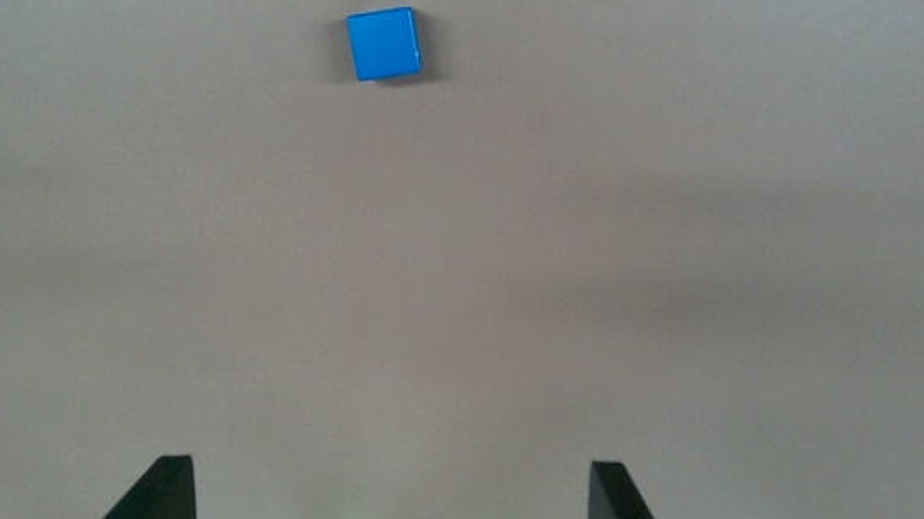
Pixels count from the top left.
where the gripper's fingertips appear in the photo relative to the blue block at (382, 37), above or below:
below
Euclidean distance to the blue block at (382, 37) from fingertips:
406mm
